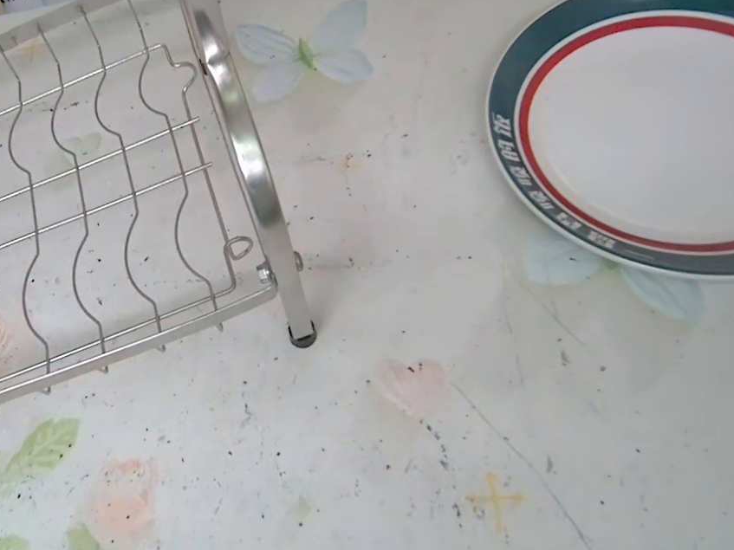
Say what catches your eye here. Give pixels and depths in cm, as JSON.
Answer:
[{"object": "teal-rimmed plate", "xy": [704, 124], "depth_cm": 41.1}]

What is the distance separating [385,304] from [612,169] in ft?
0.502

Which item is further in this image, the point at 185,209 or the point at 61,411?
the point at 185,209

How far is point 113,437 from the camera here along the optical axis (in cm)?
32.4

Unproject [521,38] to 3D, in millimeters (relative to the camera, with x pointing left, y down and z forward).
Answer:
(-92, -142, 420)

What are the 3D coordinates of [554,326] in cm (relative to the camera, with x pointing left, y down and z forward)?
(-9.5, 2.6, 36.2)

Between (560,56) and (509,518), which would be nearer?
(509,518)

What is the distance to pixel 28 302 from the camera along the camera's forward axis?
35.8 cm

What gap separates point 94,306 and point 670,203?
0.348 m

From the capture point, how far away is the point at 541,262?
14.89 inches

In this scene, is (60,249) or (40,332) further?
(60,249)

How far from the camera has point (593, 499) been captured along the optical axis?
32.5cm

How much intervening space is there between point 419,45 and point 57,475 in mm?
370

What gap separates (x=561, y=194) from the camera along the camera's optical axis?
390 millimetres

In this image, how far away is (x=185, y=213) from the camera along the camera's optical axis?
0.388m

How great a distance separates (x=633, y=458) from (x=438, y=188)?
0.171 meters

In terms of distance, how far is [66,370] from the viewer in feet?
0.944

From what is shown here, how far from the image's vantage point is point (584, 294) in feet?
1.215
